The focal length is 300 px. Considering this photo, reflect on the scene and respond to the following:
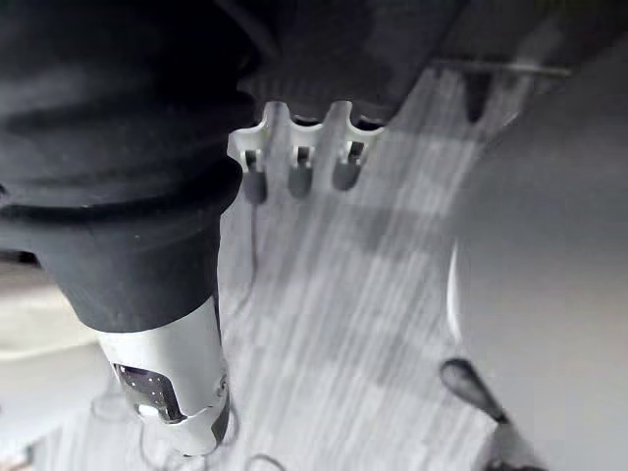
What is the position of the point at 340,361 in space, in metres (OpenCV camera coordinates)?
(0.072, 0.266, 0.670)

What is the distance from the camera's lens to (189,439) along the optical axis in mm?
87

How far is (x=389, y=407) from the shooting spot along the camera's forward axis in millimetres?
620

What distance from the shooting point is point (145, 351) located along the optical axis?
0.072m

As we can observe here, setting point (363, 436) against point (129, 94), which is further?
point (363, 436)

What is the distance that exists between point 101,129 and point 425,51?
0.254 feet

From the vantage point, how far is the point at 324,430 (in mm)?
682

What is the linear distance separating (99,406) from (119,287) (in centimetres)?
143.8

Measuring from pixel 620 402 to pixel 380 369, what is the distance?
562 mm

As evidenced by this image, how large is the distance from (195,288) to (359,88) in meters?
0.071

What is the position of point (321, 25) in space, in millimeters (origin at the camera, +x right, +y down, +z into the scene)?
(3, -46, 63)

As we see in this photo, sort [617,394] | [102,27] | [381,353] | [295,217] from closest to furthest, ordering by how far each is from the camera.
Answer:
1. [102,27]
2. [617,394]
3. [381,353]
4. [295,217]

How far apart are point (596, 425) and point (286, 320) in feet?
2.136

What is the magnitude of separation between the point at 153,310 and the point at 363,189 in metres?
0.627

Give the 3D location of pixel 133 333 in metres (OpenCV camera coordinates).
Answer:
(-0.042, 0.021, 0.070)

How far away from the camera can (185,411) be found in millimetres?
81

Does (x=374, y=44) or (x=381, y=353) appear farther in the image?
(x=381, y=353)

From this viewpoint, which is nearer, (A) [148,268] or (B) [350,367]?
(A) [148,268]

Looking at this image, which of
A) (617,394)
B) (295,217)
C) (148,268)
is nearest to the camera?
(148,268)

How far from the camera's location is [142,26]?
39 mm

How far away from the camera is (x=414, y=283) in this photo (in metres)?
0.611

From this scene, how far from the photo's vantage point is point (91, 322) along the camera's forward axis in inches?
2.80

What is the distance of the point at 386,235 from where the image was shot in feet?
2.093
